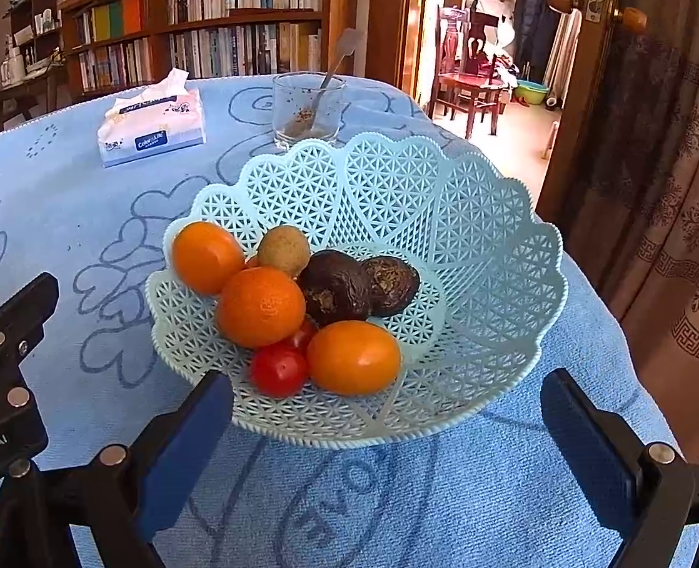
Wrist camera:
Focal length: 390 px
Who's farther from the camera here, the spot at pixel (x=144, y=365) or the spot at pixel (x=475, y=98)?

The spot at pixel (x=475, y=98).

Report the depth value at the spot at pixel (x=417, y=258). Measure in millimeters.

Around 249 millimetres.

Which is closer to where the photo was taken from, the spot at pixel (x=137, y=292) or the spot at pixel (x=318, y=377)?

The spot at pixel (x=318, y=377).

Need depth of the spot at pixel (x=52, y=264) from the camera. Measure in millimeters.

Around 252 millimetres.

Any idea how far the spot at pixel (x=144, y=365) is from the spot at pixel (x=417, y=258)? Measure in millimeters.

Around 183 millimetres.

